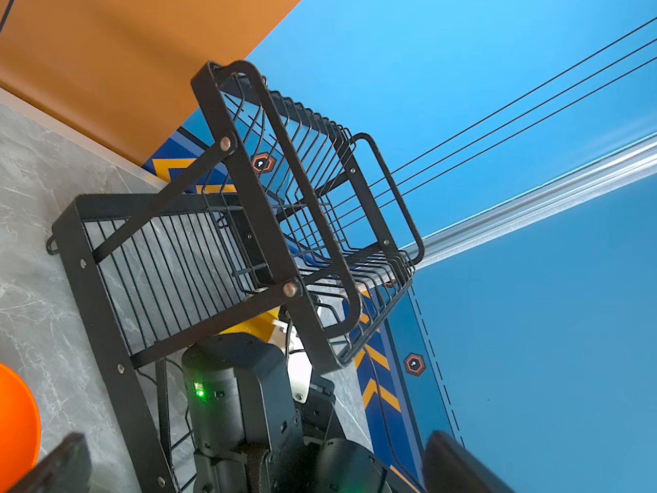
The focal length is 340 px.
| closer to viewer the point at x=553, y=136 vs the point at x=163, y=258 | the point at x=163, y=258 |
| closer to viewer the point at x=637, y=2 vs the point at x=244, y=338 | the point at x=244, y=338 |
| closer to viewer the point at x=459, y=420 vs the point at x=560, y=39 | the point at x=560, y=39 |
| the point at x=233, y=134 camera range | 208 millimetres |
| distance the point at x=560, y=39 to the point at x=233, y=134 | 484 millimetres |
